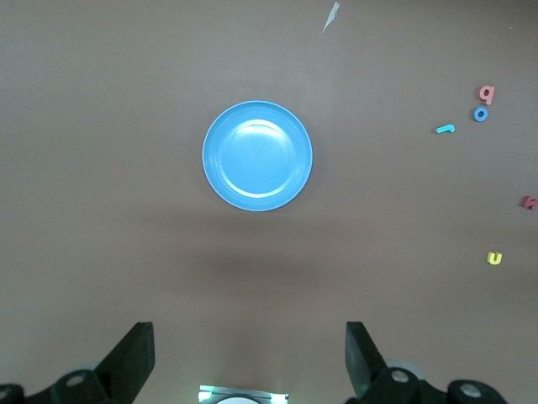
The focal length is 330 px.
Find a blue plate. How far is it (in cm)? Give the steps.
Position in the image: (256, 153)
Endpoints: (218, 116), (296, 194)
Apparent size = sqrt((296 - 218)**2 + (194 - 116)**2) = 110 px
Physical size ~ 19.7 cm
Depth = focal length * physical size / apparent size = 330 * 19.7 / 110 = 59.1 cm
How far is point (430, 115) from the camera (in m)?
0.602
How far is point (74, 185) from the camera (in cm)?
61.5
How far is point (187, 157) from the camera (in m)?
0.609
